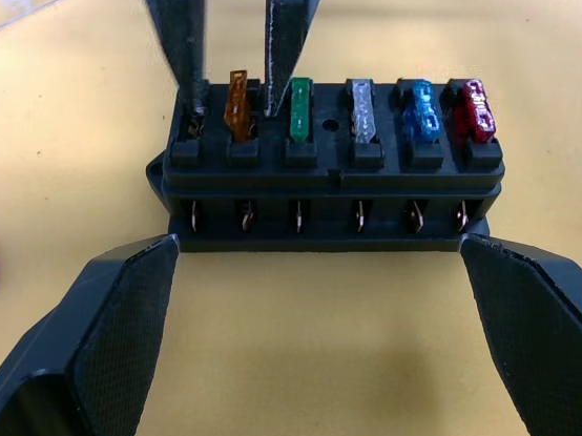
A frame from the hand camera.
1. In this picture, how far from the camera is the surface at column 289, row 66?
approx. 107 mm
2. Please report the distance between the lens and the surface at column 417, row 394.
approx. 104 mm
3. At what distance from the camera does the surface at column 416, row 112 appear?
approx. 111 mm
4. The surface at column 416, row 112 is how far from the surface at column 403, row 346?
approx. 62 mm
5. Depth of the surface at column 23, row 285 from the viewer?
approx. 117 mm
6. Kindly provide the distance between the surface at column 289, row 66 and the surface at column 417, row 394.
approx. 89 mm
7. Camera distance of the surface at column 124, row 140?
approx. 146 mm
